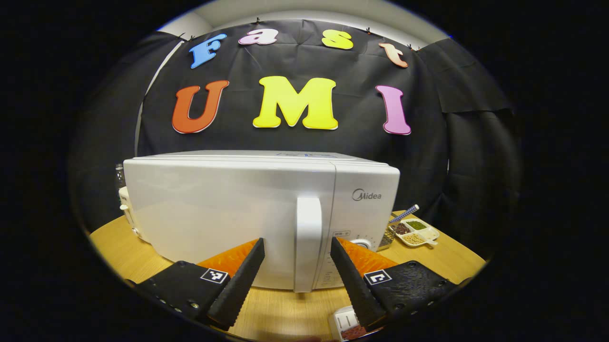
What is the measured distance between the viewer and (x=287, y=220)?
0.128 metres

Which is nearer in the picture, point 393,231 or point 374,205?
point 374,205

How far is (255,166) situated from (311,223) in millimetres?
68

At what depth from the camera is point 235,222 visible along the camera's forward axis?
126 millimetres

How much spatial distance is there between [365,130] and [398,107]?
0.807 feet

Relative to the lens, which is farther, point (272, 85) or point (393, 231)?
point (272, 85)

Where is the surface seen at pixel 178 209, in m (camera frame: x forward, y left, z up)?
(0.121, 0.135, -0.045)

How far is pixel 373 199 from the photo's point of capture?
12.7 centimetres

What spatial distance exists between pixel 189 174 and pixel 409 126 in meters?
0.793

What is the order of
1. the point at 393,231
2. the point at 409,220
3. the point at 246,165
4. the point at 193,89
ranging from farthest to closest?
the point at 193,89 → the point at 409,220 → the point at 393,231 → the point at 246,165

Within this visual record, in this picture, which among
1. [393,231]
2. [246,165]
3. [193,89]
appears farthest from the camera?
[193,89]

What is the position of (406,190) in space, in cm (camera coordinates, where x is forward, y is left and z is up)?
(58.2, -47.9, -8.8)

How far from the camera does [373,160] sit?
1.868ft

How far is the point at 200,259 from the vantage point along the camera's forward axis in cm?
13.2

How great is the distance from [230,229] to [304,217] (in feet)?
0.251

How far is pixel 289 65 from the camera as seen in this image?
53.2 cm

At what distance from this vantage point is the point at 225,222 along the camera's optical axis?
0.126 metres

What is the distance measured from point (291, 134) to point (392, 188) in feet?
1.615

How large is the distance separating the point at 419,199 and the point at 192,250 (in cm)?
87.0

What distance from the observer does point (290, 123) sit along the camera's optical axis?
1.830ft

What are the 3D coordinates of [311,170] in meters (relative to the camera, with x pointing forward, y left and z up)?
(0.120, -0.008, 0.003)

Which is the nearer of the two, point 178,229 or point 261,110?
point 178,229

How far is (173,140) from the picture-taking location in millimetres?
495
